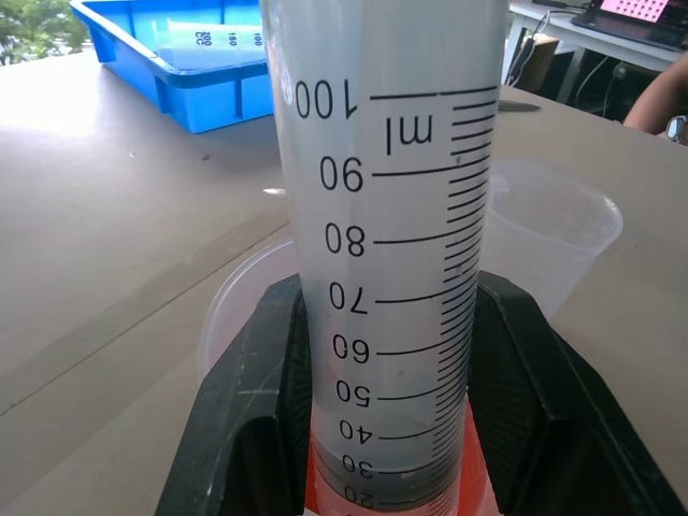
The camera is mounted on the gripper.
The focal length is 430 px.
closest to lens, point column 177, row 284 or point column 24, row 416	Point column 24, row 416
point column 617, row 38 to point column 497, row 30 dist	116 cm
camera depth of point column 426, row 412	8 cm
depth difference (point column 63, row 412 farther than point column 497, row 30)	12 cm
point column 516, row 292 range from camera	8 cm
